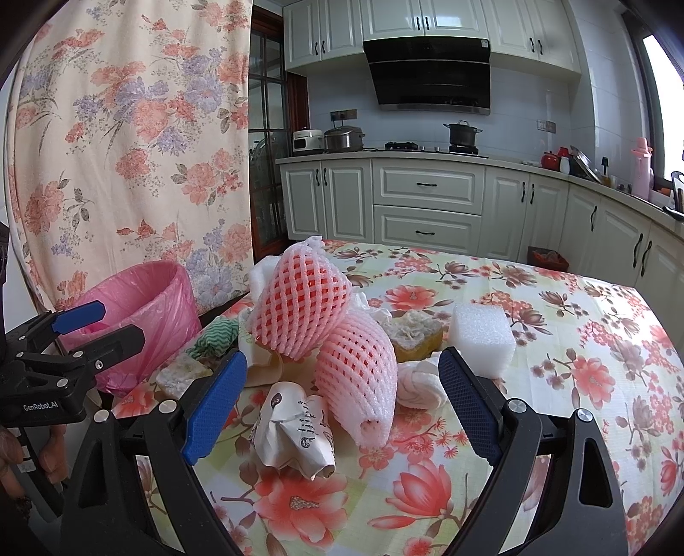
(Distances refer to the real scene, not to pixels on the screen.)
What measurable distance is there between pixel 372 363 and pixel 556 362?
24.5 cm

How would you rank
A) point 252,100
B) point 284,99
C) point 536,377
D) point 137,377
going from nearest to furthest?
point 536,377 → point 137,377 → point 252,100 → point 284,99

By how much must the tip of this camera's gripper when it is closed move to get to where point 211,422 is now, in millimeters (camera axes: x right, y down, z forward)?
(-47, 12, -55)

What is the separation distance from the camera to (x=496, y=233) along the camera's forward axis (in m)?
1.464

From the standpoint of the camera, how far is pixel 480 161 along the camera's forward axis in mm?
1300

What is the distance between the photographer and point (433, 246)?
1697 mm

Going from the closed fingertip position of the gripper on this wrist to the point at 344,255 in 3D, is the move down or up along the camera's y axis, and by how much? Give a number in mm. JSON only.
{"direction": "up", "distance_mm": 92}

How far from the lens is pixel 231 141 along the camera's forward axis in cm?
63.4

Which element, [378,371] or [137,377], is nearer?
[378,371]

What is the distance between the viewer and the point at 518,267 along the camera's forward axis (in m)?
0.444

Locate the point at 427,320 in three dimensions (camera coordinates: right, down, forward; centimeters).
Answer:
(9.3, 4.2, 28.3)

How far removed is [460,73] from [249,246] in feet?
6.036

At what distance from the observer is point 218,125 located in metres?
0.574

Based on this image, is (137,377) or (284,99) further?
(284,99)

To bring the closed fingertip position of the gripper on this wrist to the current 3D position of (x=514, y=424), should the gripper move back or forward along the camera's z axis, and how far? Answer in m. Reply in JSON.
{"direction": "back", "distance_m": 0.068}

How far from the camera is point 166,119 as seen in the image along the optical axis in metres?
0.435

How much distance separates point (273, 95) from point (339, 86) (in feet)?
1.947

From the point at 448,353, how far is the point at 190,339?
367mm

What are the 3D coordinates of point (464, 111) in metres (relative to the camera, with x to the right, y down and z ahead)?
(0.942, -1.326, 1.574)

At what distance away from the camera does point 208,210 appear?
0.627m

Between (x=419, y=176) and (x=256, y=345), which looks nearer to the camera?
(x=256, y=345)

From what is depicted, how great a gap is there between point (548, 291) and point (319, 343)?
402mm

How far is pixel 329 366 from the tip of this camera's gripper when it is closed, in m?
0.072

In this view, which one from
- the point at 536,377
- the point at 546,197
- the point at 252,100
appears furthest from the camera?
the point at 252,100

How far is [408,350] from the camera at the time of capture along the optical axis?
10.01 inches

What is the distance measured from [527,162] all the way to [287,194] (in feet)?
6.369

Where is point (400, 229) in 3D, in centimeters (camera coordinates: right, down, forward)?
(39.0, -36.3, 174.9)
